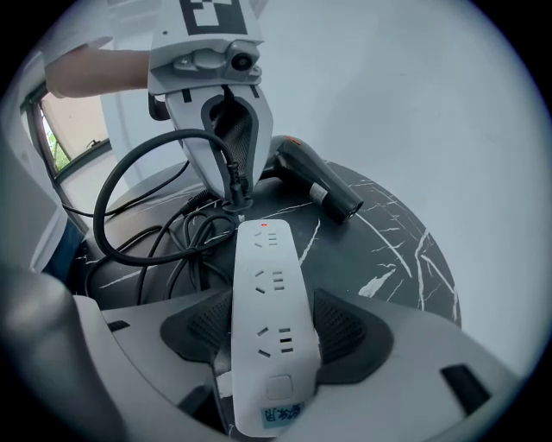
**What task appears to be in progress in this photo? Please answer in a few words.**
Plugging in an electrical cord

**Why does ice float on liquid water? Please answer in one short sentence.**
Ice floats because it is less dense than liquid water.

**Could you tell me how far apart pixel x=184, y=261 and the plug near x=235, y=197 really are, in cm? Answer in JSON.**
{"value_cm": 7.8}

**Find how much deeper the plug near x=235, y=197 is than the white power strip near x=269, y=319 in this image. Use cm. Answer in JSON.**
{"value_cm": 4.1}

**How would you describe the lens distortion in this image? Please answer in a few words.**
Strong fisheye distortion with dark corners

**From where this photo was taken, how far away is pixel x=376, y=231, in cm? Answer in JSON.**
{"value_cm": 18.2}

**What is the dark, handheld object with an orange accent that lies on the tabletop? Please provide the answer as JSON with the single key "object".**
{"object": "hair dryer"}

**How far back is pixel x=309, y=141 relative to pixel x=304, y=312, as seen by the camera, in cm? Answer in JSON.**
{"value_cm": 41.1}

